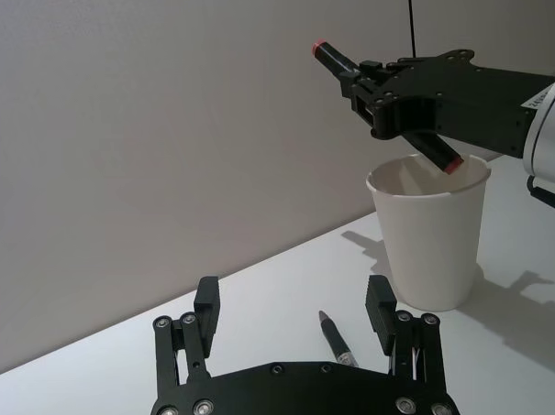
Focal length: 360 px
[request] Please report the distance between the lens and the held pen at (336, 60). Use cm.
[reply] 29.1 cm
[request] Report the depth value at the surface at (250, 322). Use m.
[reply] 0.341 m
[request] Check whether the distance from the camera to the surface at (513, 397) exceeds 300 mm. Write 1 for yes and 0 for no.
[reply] 0
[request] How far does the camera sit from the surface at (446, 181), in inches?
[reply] 11.8 in
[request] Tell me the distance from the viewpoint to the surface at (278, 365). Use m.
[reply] 0.114 m
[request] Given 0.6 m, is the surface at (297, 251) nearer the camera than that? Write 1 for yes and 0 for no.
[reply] 1
